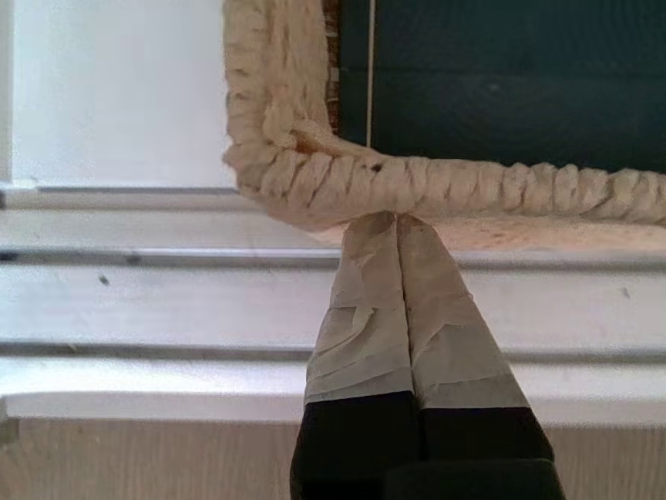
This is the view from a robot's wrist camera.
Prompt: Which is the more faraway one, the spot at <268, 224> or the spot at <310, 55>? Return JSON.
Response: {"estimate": "spot at <268, 224>"}

